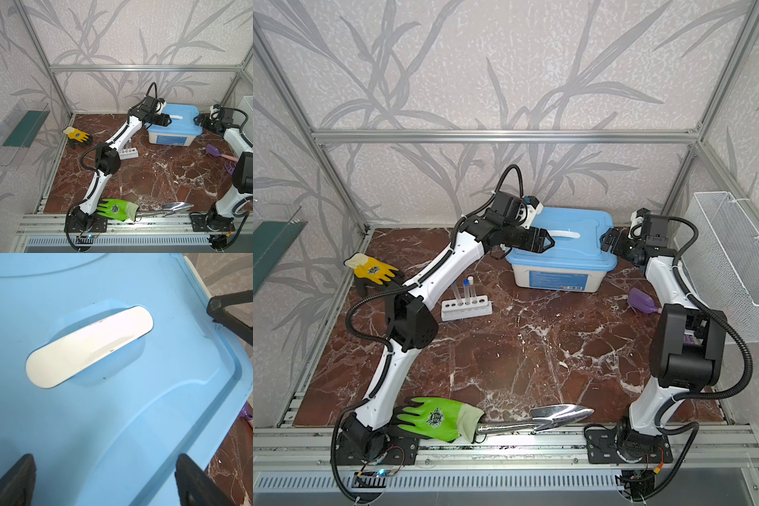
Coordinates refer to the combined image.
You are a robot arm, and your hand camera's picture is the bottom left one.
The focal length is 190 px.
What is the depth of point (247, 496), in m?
0.399
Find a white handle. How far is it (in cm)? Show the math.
Pixel: (88, 347)
Opposite edges: (80, 328), (97, 361)
Apparent span = sqrt((97 - 80)^2 + (361 - 328)^2) = 37 px
Physical span ≈ 2.5 cm
Depth = focal length * physical span / apparent span = 190 * 2.5 / 37 = 12.8 cm
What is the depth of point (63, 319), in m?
0.133
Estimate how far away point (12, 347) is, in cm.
11.3
